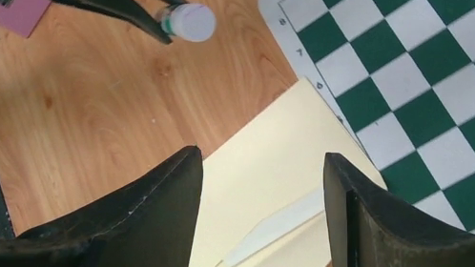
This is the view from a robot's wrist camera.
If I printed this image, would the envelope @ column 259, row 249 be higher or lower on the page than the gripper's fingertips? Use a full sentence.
In the image, the envelope @ column 259, row 249 appears lower than the gripper's fingertips.
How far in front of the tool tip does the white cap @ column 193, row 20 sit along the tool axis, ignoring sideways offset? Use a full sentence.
The fingertips would draw even with the white cap @ column 193, row 20 after a forward move of 8.9 cm.
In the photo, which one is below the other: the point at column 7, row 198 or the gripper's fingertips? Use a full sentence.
In the photo, the point at column 7, row 198 is below the gripper's fingertips.
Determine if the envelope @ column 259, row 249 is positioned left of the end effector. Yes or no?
Yes.
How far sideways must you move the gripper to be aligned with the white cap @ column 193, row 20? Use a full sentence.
Compared with the fingertips, the white cap @ column 193, row 20 sits off to the side by 3.8 cm left.
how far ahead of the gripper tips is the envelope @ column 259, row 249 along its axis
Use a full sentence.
The forward offset of the envelope @ column 259, row 249 from the gripper's fingertips along the approach axis is 5.8 cm.
